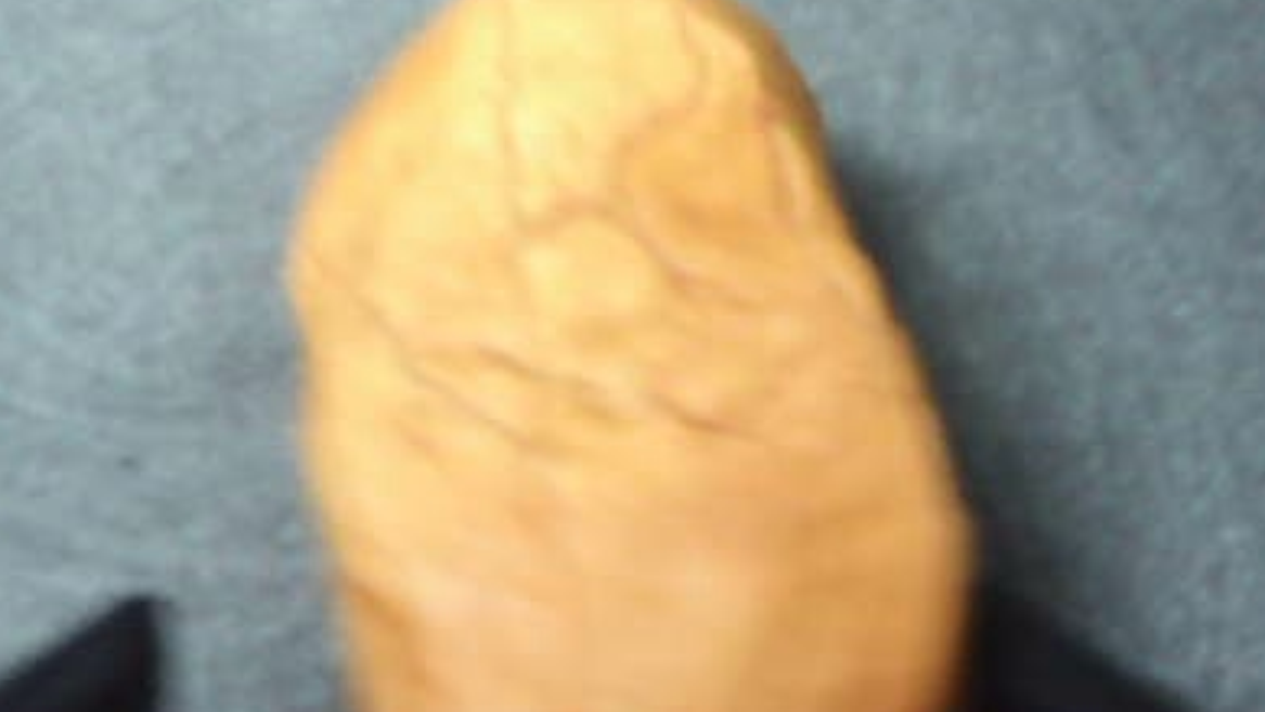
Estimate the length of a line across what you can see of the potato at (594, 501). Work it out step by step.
Actual size: about 4.8 cm
Opposite edges: (326, 554), (942, 433)
Size in the image = sqrt((942 - 326)^2 + (554 - 433)^2) = 628 px
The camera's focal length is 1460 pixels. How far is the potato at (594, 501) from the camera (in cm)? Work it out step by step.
Distance from the camera = focal length * actual size / size in the image = 1460 * 4.8 / 628 = 11.2 cm
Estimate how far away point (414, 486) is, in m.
0.109
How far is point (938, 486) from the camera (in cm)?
10.9
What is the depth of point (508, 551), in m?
0.106
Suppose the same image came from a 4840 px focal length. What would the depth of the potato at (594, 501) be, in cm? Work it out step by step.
Distance from the camera = focal length * actual size / size in the image = 4840 * 4.8 / 628 = 37.0 cm
